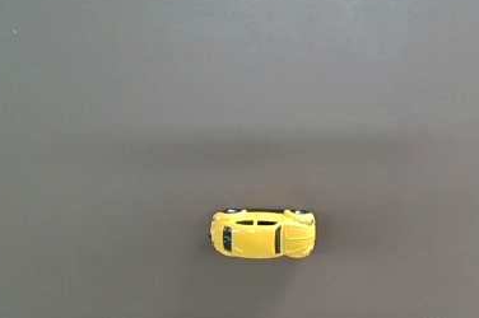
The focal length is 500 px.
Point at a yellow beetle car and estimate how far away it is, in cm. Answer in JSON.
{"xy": [245, 233], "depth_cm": 47.8}
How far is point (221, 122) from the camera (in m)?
0.496
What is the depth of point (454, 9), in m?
0.481
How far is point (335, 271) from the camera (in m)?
0.527
